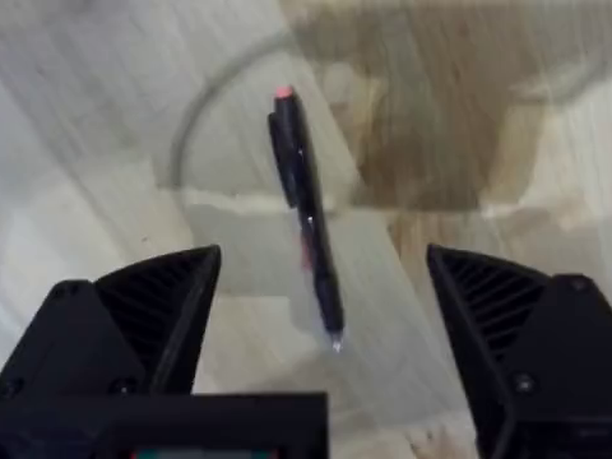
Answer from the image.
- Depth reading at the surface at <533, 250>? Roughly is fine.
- From the lens, the surface at <533, 250> is about 23 centimeters away.
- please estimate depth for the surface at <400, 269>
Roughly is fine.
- The distance between the lens and the surface at <400, 269> is 24 centimeters.
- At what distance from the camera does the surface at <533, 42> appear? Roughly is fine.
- From the lens, the surface at <533, 42> is about 19 centimeters away.
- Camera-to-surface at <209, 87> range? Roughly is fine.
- The surface at <209, 87> is at a depth of 22 centimeters.
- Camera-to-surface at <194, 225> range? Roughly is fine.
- The surface at <194, 225> lies at roughly 25 centimeters from the camera.
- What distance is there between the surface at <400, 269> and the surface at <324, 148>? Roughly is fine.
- The surface at <324, 148> lies at a distance from the surface at <400, 269> of about 8 centimeters.
